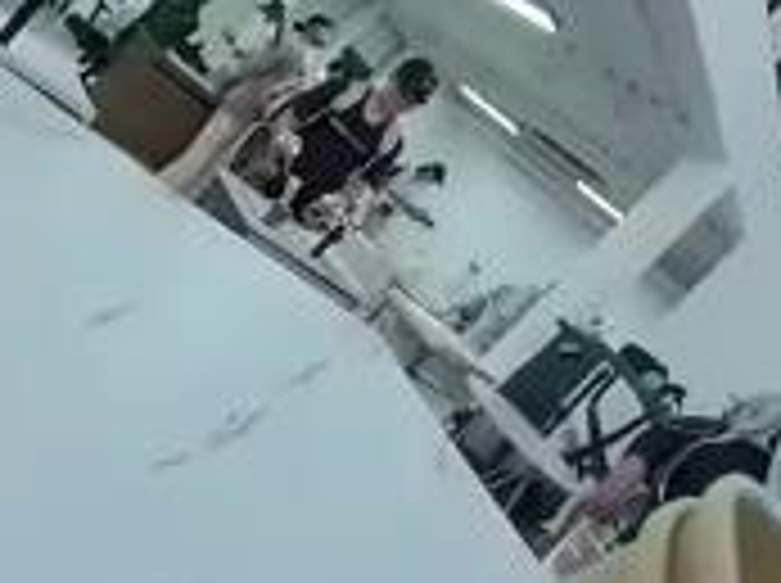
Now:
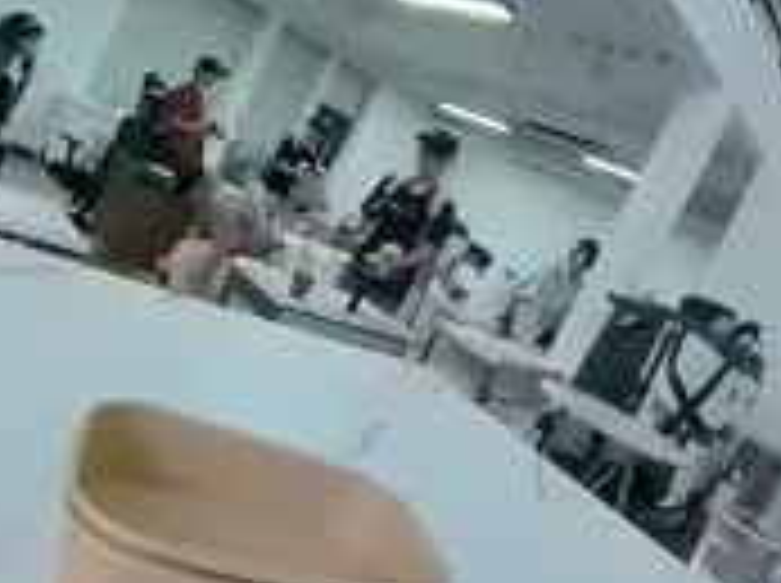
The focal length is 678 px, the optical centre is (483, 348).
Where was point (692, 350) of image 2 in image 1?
[618, 394]
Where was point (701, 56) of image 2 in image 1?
[716, 127]
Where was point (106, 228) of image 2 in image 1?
[106, 97]
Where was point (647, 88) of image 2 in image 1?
[658, 139]
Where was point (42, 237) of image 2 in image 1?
[51, 93]
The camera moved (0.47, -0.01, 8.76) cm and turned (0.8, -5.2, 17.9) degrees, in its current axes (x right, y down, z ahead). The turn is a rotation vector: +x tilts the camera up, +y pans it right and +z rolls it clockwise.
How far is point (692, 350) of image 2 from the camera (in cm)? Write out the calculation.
Match in image 1: (618, 394)
Lens distortion: small
Without the rotation = (618, 394) rotated by (-0.8, 5.2, -17.9) degrees = (692, 350)
Disparity in x = 692 - 692 = 0 px, too small to triangulate
Depth: about 326.5 cm
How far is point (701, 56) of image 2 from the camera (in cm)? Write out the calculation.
Match in image 1: (716, 127)
Lens distortion: too large to triangulate
Depth: about 346.2 cm
